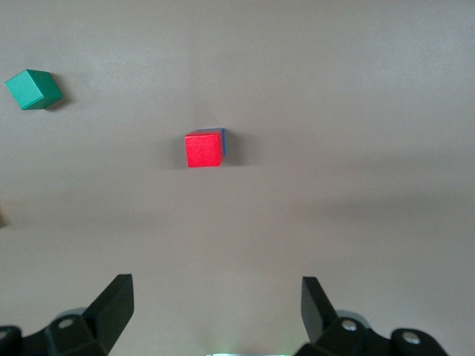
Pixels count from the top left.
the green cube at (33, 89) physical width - 2.8 inches
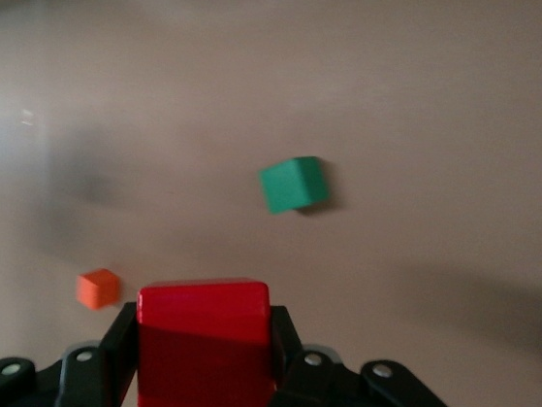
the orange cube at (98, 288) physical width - 3.3 inches
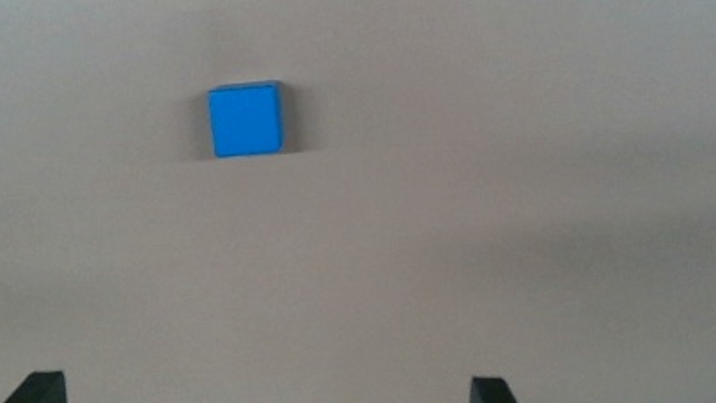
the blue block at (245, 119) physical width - 2.1 inches
